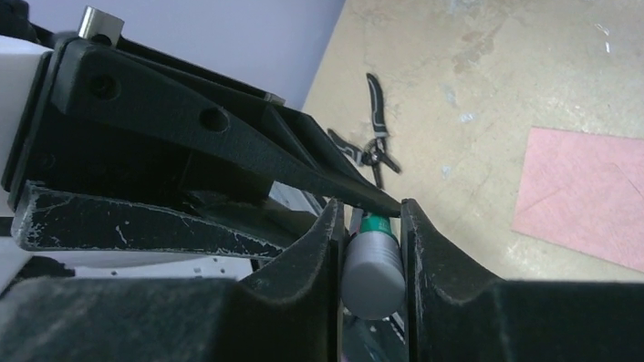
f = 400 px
Depth estimate for the pliers, please. I need it in metres. -> 0.582 meters
How far should you strafe to line up with the envelope (metres)? -> 0.217 meters to the right
How far away along the pointing direction is the envelope from the gripper fingertips (metres)? -> 0.132 meters
Do we move right or left to line up with the pliers? -> Left
